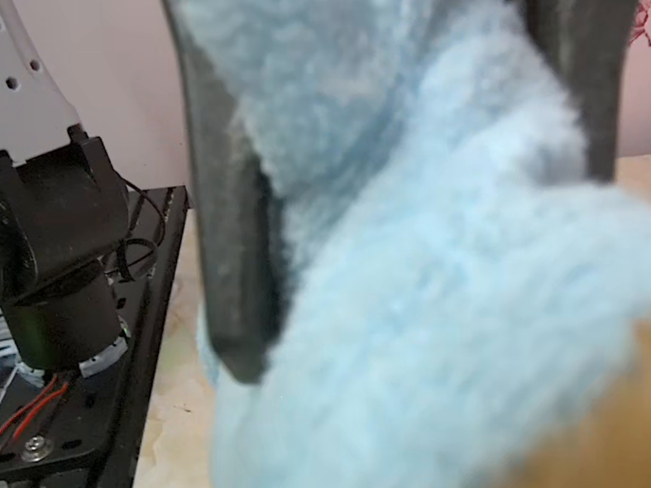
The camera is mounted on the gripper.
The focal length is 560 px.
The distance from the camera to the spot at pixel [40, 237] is 0.34 meters.
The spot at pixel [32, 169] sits 0.35 meters from the camera.
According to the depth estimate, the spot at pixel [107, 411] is 0.38 meters from the camera.
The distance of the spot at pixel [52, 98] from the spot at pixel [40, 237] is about 0.07 meters.
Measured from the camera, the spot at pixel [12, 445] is 0.36 meters away.
